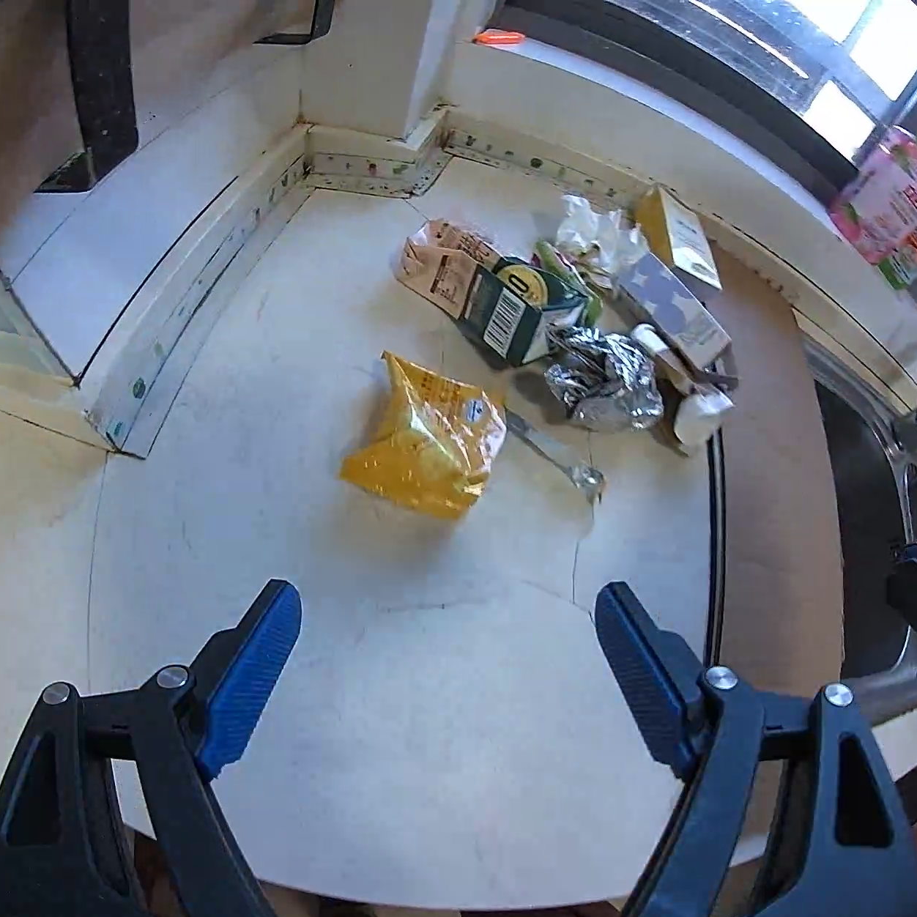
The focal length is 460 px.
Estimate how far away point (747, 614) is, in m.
0.231
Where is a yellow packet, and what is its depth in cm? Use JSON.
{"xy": [426, 447], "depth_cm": 18.9}
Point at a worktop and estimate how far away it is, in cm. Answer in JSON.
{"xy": [390, 704], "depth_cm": 18.0}
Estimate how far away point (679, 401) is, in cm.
27.8
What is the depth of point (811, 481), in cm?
29.6
